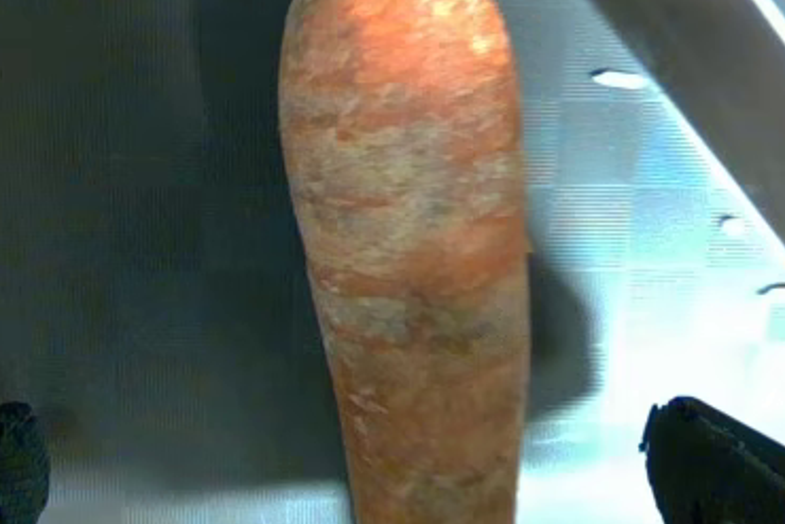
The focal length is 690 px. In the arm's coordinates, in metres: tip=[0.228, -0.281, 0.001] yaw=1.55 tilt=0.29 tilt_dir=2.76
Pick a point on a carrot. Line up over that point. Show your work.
Carrot: at (402, 111)
Spot straight below the gripper: (334, 437)
Offset right in the image ≈ 0.004 m
Offset up in the image ≈ 0.046 m
Image right, in the arm's axes = (cos(yaw), sin(yaw)) = (cos(1.55), sin(1.55)) = (0.021, 1.000)
Image up, in the arm's axes = (-sin(yaw), cos(yaw)) = (-1.000, 0.021)
Move = offset right · image right + offset up · image up = 0.004 · (0.021, 1.000) + 0.046 · (-1.000, 0.021) = (-0.046, 0.005) m
Goal = tip + move = (0.228, -0.281) + (-0.046, 0.005) = (0.182, -0.276) m
Distance to move = √((-0.046)² + 0.005²) = 0.046 m
Already lined up (within 0.02 m)? 0.046 ≥ 0.02, so no
